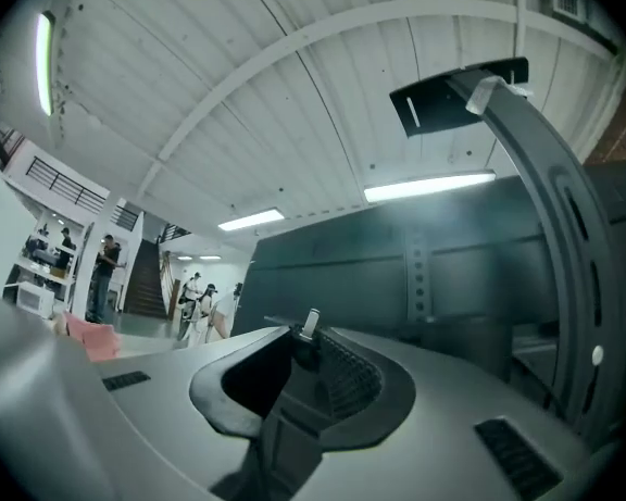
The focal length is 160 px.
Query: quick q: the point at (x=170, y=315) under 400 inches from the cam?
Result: Yes.
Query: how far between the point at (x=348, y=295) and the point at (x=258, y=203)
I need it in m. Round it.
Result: Somewhere around 2.50 meters.
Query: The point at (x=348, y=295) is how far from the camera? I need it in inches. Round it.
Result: It's roughly 10 inches from the lens.
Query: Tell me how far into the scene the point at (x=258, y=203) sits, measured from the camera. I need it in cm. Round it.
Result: Close to 243 centimeters.
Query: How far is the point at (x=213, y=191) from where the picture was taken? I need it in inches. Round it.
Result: I'd estimate 86 inches.
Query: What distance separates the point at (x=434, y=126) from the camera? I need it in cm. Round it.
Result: The point at (x=434, y=126) sits about 24 centimeters away.
